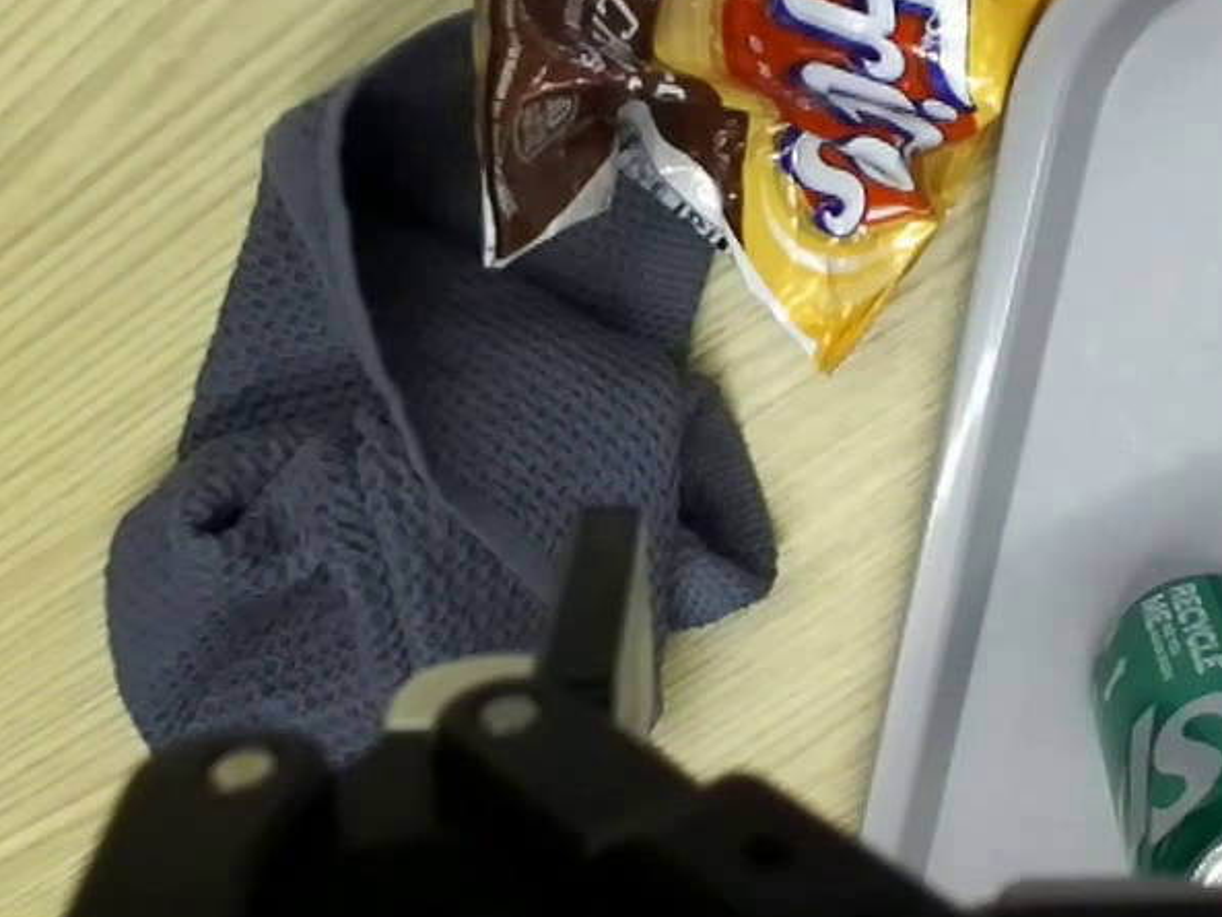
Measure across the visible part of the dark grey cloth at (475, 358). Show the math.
True span ~ 13.7 cm
Opposite edges: (167, 474), (706, 273)
Span in the image = sqrt((706 - 167)**2 + (474 - 273)**2) = 575 px
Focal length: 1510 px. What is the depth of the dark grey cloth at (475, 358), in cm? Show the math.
Distance = focal length * true span / span in the image = 1510 * 13.7 / 575 = 36.0 cm
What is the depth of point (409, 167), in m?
0.338
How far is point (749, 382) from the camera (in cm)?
36.7
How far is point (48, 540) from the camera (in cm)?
40.3
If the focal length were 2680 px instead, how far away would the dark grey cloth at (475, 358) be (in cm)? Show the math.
Distance = focal length * true span / span in the image = 2680 * 13.7 / 575 = 63.9 cm
